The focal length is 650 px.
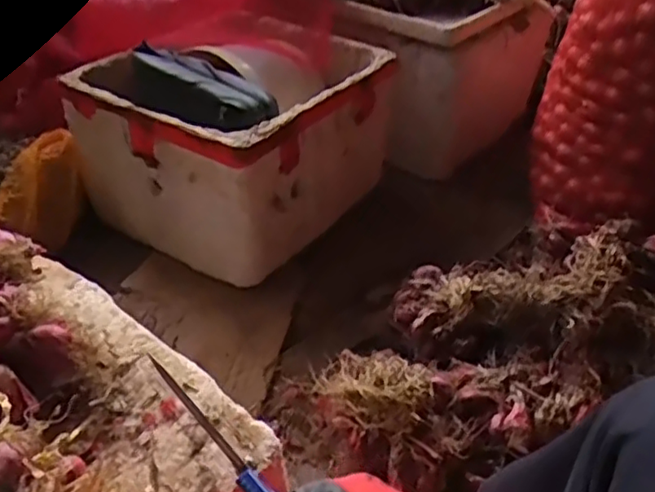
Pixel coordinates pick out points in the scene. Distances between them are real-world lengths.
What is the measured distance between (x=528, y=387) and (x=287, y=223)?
0.484 meters

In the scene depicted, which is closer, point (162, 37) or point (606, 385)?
point (606, 385)

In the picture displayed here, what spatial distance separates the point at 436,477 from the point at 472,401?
0.460 feet

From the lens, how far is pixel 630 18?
1.121 m

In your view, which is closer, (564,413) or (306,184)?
(564,413)

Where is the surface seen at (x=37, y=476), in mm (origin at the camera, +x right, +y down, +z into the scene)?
(-188, 149, 420)

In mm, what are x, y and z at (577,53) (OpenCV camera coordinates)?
(480, -370, 1245)

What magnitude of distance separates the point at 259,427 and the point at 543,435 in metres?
0.499

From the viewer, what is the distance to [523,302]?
39.25 inches

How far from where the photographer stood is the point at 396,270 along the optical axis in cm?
156.2

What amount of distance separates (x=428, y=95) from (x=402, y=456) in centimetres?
86.5

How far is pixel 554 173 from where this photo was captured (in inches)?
55.84

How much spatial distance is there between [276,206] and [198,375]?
52.0cm

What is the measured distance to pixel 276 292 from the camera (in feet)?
3.727

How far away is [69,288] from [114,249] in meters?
0.731

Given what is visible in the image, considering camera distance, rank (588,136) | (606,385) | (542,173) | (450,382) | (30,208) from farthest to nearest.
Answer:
(542,173), (588,136), (30,208), (606,385), (450,382)

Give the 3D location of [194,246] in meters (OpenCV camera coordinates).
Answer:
(-0.236, 0.001, 1.146)

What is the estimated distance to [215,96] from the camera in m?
1.024

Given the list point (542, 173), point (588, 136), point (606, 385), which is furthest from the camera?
point (542, 173)

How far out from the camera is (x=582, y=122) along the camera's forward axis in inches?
52.28

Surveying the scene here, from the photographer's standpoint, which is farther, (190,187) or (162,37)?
(162,37)

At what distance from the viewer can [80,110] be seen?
1.106 metres

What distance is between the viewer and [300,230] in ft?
3.929
